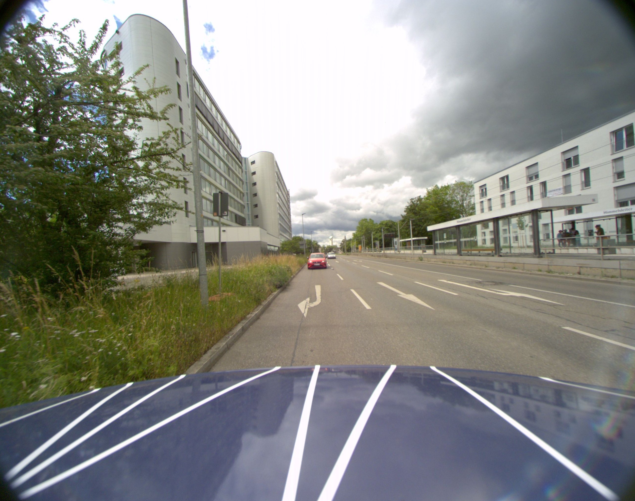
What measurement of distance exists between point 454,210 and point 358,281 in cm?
5835

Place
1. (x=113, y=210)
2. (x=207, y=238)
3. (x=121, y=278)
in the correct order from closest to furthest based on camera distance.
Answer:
(x=113, y=210) < (x=121, y=278) < (x=207, y=238)

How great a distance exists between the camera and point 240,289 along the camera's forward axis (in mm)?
7183

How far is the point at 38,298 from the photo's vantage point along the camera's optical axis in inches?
166

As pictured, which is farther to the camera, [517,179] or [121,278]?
[517,179]

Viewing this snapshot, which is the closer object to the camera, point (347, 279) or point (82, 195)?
point (82, 195)

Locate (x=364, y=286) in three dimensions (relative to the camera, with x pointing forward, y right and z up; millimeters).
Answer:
(9508, 2011, -1519)

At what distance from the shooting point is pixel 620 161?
945 inches

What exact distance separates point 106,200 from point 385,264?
66.1ft

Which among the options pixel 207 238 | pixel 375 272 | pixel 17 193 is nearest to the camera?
pixel 17 193

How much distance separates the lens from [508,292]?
7.15 m

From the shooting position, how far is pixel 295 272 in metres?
15.7

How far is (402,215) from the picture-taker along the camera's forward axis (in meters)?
54.3

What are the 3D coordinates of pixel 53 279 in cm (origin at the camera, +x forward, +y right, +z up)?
(426, -500, -55)

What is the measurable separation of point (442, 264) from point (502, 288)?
10842 millimetres

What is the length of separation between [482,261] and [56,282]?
18471 mm

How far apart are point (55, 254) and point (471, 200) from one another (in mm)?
64286

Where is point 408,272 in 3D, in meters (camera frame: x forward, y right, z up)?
(13.48, 5.46, -1.36)

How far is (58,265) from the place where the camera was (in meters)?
4.49

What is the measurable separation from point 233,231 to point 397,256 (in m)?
24.3

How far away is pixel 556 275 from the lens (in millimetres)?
9401

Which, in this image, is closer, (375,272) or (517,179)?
(375,272)

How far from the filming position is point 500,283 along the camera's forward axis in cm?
887
